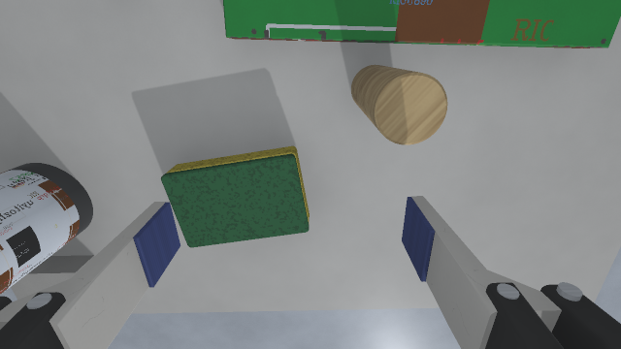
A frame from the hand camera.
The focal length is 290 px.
| fingertips to the cylinder | 7cm |
| the sponge at 239,197 separation from fingertips | 8cm |
| fingertips to the point at 438,53 | 15cm |
